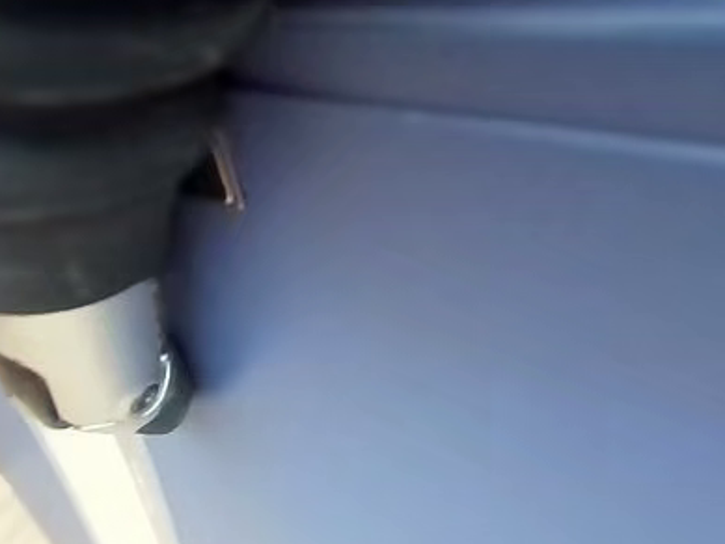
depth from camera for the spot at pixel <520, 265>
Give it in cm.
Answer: 6.4
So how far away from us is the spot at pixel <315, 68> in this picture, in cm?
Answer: 6.6
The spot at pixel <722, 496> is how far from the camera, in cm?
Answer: 6.5
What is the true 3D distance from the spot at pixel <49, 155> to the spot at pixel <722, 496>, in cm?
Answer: 8.1
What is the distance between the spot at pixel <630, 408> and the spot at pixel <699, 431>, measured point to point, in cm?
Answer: 0.7
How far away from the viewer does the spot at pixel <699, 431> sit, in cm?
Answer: 6.3
